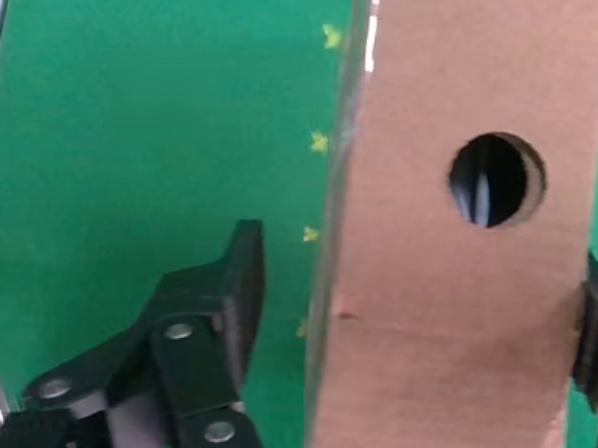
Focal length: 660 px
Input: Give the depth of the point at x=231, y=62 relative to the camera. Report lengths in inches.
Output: 13.7
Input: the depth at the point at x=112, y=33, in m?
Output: 0.356
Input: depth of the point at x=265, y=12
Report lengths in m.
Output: 0.345
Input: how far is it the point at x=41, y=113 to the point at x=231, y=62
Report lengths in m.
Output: 0.104
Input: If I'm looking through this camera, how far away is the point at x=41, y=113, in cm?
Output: 36.2
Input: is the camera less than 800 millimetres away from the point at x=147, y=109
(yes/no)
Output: yes
